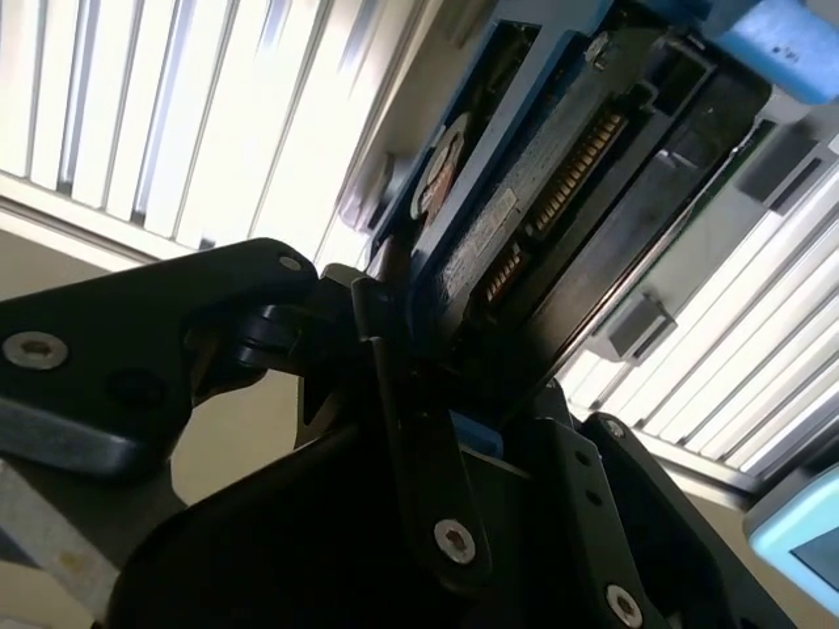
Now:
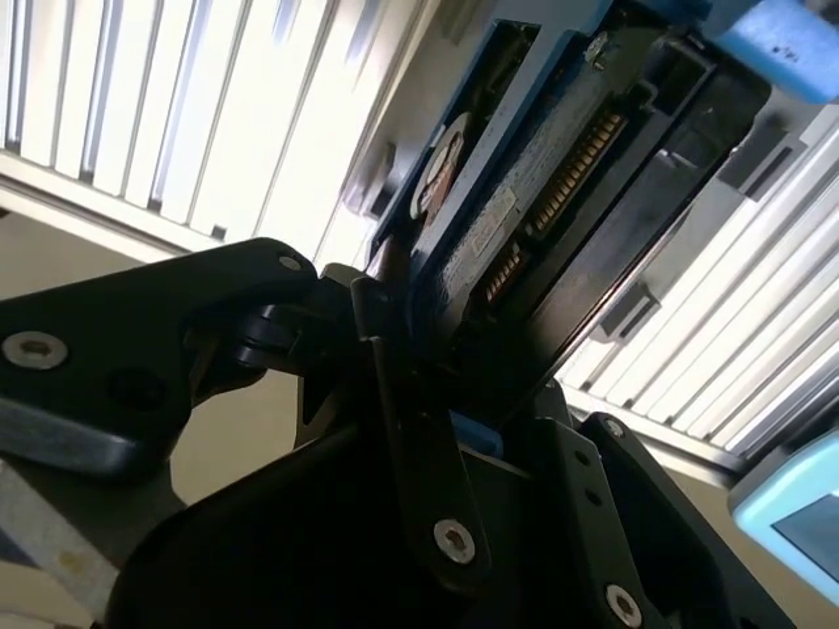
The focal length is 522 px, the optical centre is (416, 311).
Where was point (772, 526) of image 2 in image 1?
[791, 552]
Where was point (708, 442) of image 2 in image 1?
[723, 463]
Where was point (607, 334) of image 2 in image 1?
[619, 354]
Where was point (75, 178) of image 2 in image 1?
[52, 190]
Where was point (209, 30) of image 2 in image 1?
[193, 32]
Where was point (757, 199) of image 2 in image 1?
[782, 213]
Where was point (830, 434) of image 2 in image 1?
out of view
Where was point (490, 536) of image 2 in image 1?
on the gripper
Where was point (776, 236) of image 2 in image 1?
[799, 251]
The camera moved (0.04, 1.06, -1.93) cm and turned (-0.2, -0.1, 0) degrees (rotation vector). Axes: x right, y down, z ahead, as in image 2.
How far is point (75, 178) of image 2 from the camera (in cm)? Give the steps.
In image 1: (52, 190)
Lens distortion: small
With the camera's turn undone = (52, 190) rotated by (0.2, 0.1, 0) degrees = (53, 188)
Parallax in x = 53 − 75 = -22 px
Pixels from centre = 53 − 416 = -363 px
Depth = (focal length × move right − pixels from centre × move ahead) / parallax = (522 × 0.04 − (-363) × (-1.93)) / (-22) = (20.88 − 700.59) / (-22) = -679.71 / (-22) = 30.9 cm
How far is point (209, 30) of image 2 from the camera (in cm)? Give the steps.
In image 1: (193, 32)
Lens distortion: small
With the camera's turn undone = (193, 32) rotated by (0.2, 0.1, 0) degrees = (194, 30)
Parallax in x = 194 − 209 = -15 px
Pixels from centre = 194 − 416 = -222 px
Depth = (focal length × move right − pixels from centre × move ahead) / parallax = (522 × 0.04 − (-222) × (-1.93)) / (-15) = (20.88 − 428.46) / (-15) = -407.58 / (-15) = 27.2 cm
